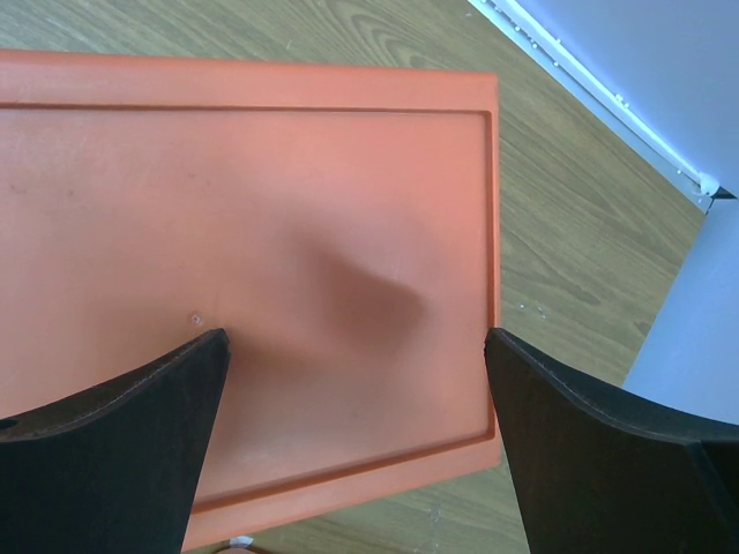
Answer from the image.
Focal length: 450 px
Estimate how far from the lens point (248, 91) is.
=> 14.3 centimetres.
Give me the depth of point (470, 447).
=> 18.9 centimetres.
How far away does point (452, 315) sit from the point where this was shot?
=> 18.1 centimetres.
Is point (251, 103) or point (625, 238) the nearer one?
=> Point (251, 103).
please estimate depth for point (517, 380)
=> 11.7 centimetres.
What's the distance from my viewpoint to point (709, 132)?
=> 38.0 centimetres.
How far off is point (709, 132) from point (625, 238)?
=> 11.0 centimetres.
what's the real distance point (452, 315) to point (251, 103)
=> 10.6 centimetres.
